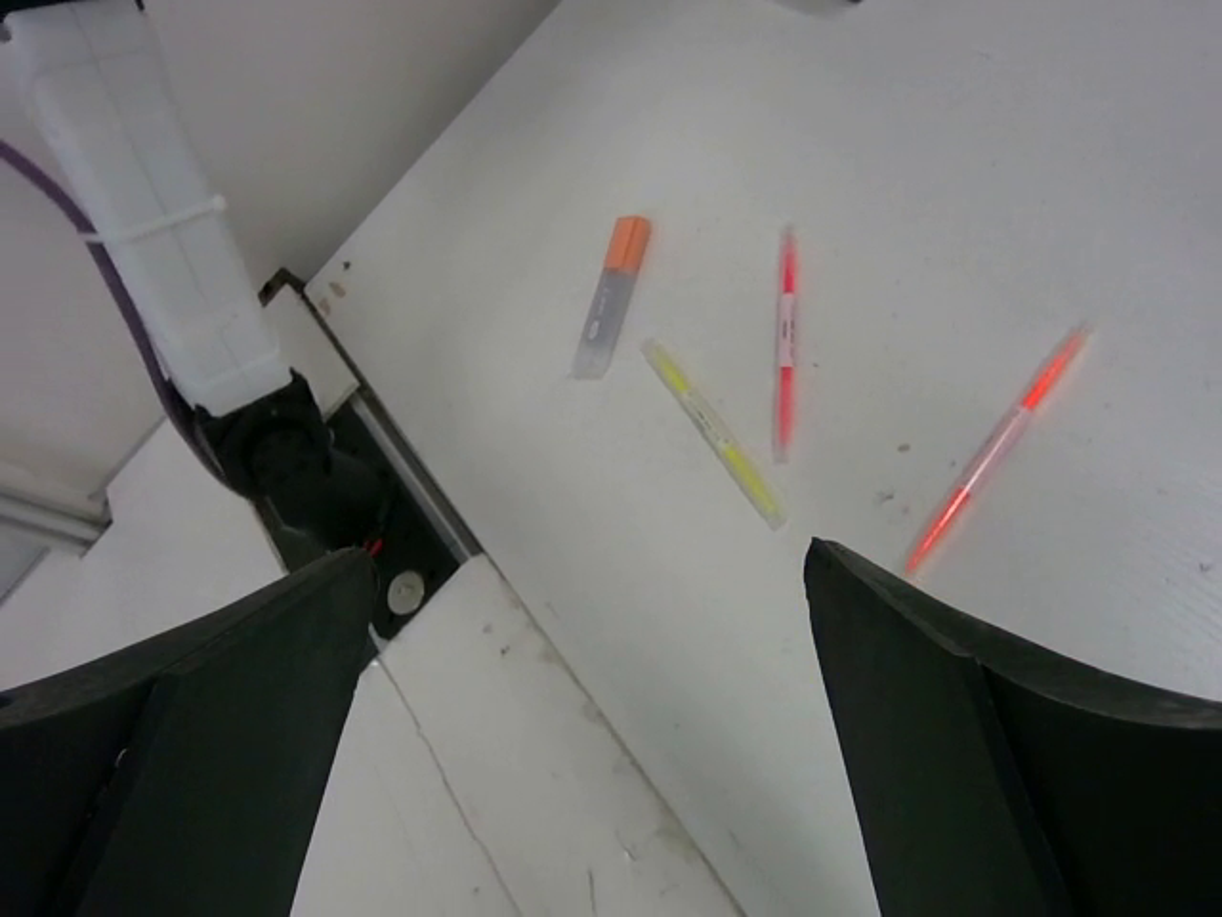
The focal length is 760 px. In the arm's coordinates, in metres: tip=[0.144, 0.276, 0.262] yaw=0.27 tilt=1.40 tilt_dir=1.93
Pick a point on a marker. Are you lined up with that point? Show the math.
Marker: pixel (1007, 430)
Going straight down, the gripper lands at: (859, 735)
Offset right in the image ~ 0.092 m
Offset up in the image ~ 0.125 m
Image right, in the arm's axes = (cos(yaw), sin(yaw)) = (cos(0.27), sin(0.27)) = (0.964, 0.267)
Image up, in the arm's axes = (-sin(yaw), cos(yaw)) = (-0.267, 0.964)
Move = offset right * image right + offset up * image up = 0.092 * (0.964, 0.267) + 0.125 * (-0.267, 0.964) = (0.055, 0.145) m
Target = tip + move = (0.144, 0.276) + (0.055, 0.145) = (0.199, 0.421) m
Distance to move = sqrt(0.055**2 + 0.145**2) = 0.155 m
Lined up (within 0.02 m)? 0.155 >= 0.02, so no
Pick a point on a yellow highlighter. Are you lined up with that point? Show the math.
Yellow highlighter: pixel (694, 402)
Going straight down, the gripper lands at: (859, 735)
Offset right in the image ~ -0.061 m
Offset up in the image ~ 0.189 m
Image right, in the arm's axes = (cos(yaw), sin(yaw)) = (cos(0.27), sin(0.27)) = (0.964, 0.267)
Image up, in the arm's axes = (-sin(yaw), cos(yaw)) = (-0.267, 0.964)
Move = offset right * image right + offset up * image up = -0.061 * (0.964, 0.267) + 0.189 * (-0.267, 0.964) = (-0.109, 0.166) m
Target = tip + move = (0.144, 0.276) + (-0.109, 0.166) = (0.035, 0.442) m
Distance to move = sqrt((-0.109)**2 + 0.166**2) = 0.199 m
Lined up (within 0.02 m)? 0.199 >= 0.02, so no
